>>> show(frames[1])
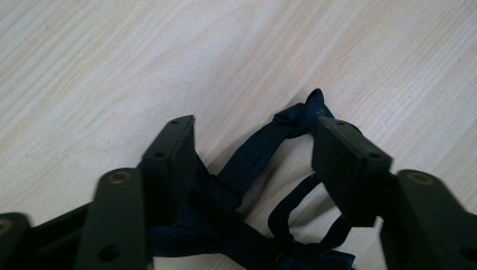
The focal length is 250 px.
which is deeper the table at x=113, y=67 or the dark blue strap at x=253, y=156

the table

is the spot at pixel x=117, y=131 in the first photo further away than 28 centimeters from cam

nope

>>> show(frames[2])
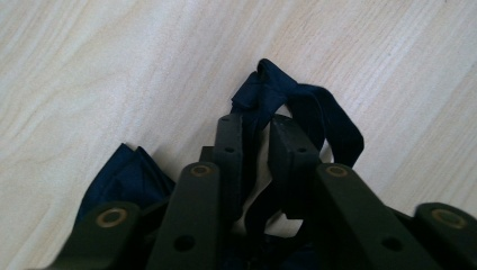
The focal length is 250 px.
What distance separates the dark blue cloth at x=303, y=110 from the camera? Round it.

10 centimeters

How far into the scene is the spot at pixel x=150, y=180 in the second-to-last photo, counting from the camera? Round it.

7 centimeters

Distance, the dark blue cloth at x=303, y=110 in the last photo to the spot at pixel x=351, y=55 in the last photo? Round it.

4 centimeters

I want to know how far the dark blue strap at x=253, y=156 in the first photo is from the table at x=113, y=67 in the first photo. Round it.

9 centimeters

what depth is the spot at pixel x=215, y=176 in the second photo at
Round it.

7 centimeters

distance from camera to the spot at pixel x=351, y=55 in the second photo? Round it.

11 centimeters

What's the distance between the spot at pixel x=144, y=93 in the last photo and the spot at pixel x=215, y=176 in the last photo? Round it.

6 centimeters

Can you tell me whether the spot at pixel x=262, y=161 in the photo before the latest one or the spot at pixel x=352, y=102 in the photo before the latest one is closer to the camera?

the spot at pixel x=262, y=161 in the photo before the latest one

